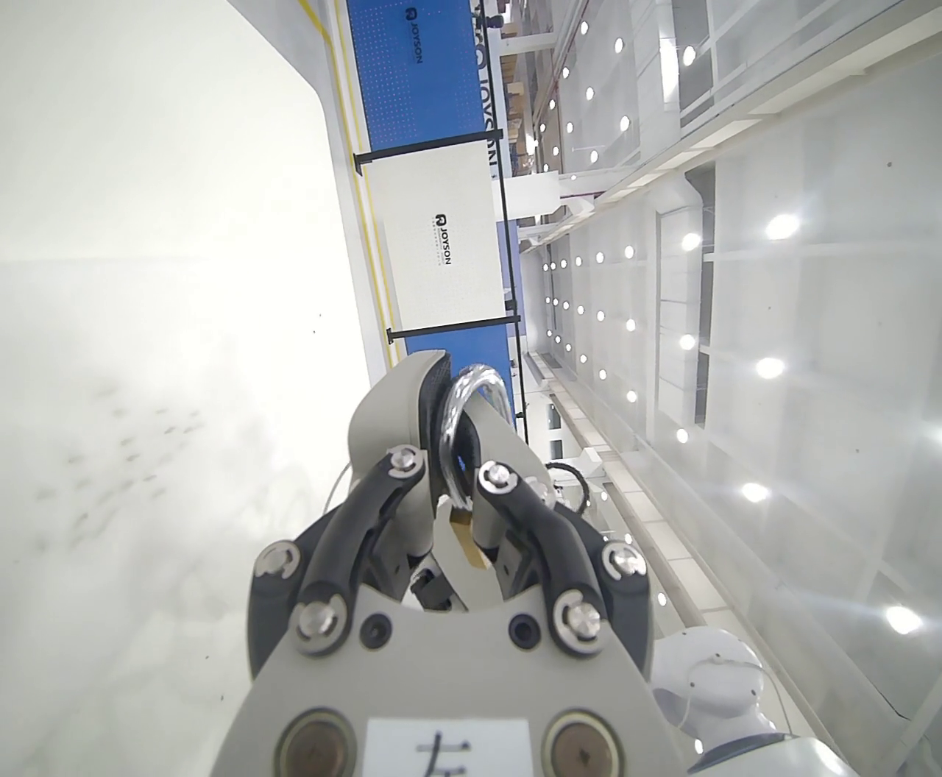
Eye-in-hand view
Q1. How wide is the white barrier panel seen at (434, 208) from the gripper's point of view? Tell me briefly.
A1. Approximately 0.848 m.

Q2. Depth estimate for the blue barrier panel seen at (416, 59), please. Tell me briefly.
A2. It's about 2.338 m away.

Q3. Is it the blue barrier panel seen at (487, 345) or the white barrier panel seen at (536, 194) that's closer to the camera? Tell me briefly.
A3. The blue barrier panel is closer to the camera.

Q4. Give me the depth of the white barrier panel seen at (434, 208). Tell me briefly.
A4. The white barrier panel seen at (434, 208) sits about 2.643 m away.

